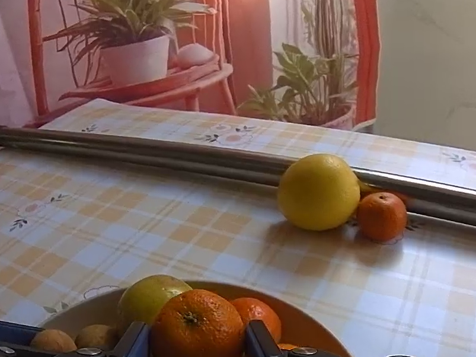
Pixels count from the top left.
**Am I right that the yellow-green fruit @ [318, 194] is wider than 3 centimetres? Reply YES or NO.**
YES

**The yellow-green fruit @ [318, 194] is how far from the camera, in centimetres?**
30.3

